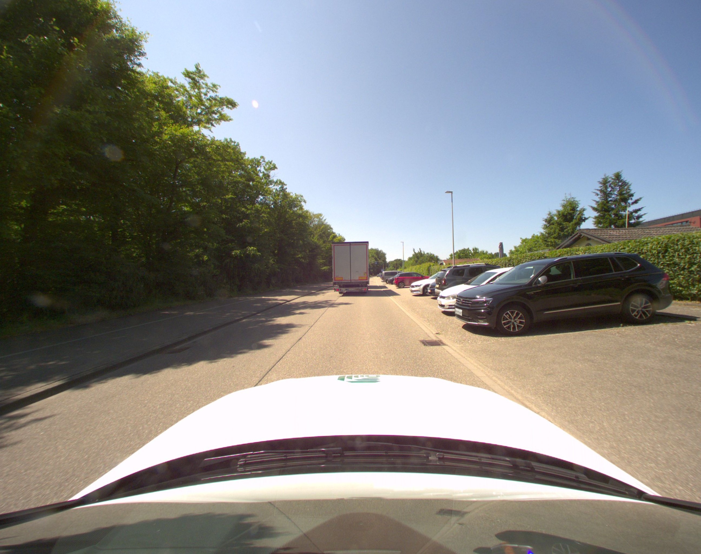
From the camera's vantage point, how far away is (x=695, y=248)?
6988 mm

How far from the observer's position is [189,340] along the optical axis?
6941 mm

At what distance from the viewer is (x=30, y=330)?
725 cm

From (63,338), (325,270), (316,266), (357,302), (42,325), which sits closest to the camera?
(63,338)

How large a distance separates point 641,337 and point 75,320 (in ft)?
48.1

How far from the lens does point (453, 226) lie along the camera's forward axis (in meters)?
23.2

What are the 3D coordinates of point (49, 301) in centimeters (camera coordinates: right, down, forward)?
(-1022, 86, 876)

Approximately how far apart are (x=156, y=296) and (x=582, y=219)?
45.5m

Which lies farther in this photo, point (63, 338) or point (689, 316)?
point (63, 338)

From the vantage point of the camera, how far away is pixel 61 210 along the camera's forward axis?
8996 mm

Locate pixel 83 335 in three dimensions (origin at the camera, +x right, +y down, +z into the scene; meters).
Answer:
(-7.10, 1.54, 6.84)

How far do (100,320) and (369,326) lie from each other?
9.05 meters

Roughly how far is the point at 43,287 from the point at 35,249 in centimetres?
128

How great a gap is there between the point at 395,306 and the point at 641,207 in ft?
148

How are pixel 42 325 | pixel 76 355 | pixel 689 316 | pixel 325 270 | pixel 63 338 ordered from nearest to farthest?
1. pixel 76 355
2. pixel 689 316
3. pixel 63 338
4. pixel 42 325
5. pixel 325 270

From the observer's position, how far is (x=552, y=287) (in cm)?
587

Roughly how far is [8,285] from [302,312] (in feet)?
30.9

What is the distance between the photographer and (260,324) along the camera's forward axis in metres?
8.66

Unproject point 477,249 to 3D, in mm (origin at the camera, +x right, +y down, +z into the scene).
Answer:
(24718, -5306, 53098)

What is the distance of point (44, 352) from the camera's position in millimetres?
5411

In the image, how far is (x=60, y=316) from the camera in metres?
8.83

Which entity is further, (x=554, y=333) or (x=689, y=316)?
(x=689, y=316)
